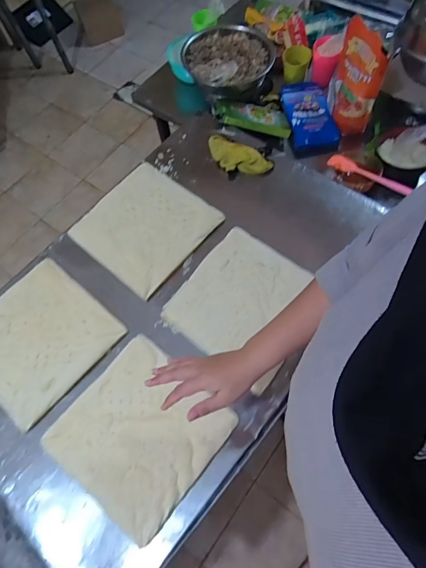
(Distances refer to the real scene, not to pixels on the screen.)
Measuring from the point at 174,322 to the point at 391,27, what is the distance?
1049 mm

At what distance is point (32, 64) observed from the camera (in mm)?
2342

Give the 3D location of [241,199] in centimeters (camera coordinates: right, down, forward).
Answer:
(6.6, -19.7, 86.6)

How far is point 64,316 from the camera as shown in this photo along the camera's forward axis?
738mm

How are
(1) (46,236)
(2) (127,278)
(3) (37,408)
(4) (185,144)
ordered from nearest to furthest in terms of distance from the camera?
1. (3) (37,408)
2. (2) (127,278)
3. (4) (185,144)
4. (1) (46,236)

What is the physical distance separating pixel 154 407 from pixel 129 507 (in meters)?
0.153

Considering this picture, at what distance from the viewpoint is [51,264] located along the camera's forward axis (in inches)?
31.32

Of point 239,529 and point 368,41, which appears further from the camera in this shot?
point 239,529

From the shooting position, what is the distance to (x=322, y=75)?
1.062 meters

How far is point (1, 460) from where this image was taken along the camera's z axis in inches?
25.59

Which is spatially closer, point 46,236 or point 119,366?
point 119,366

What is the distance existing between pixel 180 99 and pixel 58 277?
72.8 centimetres

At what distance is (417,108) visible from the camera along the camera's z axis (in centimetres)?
93.4

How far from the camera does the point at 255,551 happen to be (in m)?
1.204

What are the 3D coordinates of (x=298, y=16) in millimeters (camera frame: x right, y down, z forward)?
(243, -758, 1056)

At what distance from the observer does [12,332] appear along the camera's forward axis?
718mm

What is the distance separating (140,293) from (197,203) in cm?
23.8

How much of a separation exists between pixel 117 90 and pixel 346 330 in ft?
7.410

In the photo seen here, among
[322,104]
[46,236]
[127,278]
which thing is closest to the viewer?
[127,278]

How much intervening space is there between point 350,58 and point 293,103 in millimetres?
193

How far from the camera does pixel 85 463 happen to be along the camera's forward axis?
616 mm

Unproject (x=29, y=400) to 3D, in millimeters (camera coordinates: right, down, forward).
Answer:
(-335, 213, 679)

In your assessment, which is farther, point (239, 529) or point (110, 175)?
point (110, 175)
